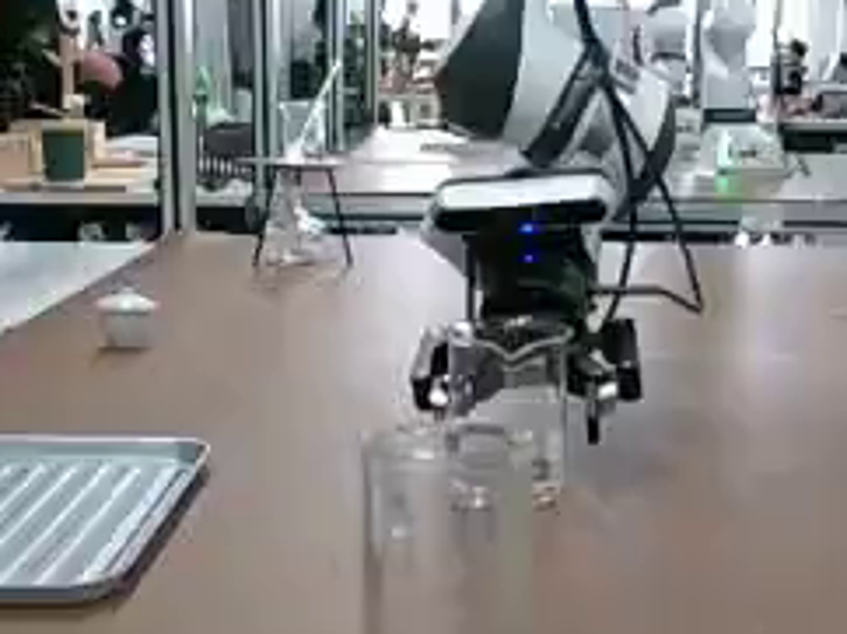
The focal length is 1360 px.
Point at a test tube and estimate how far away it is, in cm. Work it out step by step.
Location: (442, 485)
Opposite edges: (365, 626), (519, 626)
Span in pixels = 519 − 365 = 154 px
Real span ≈ 1.6 cm
Distance from the camera = focal length × real span ÷ span in pixels = 1360 × 1.6 ÷ 154 = 14.1 cm
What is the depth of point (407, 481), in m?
0.14
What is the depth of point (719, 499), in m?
0.81
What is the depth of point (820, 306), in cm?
144.7
